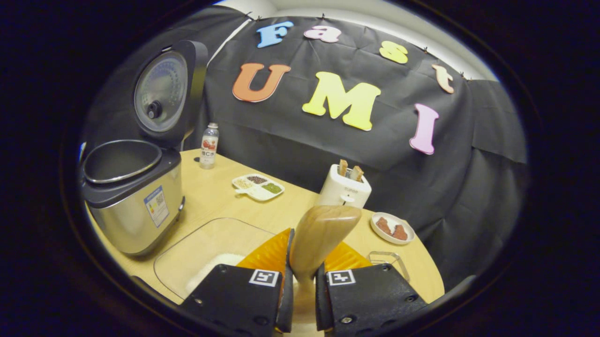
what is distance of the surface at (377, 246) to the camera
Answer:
The surface at (377, 246) sits about 329 mm away.
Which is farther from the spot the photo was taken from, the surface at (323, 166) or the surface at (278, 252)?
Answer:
The surface at (323, 166) is further.
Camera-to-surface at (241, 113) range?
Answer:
Estimated at 708 mm.
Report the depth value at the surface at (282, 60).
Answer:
617 mm or so.
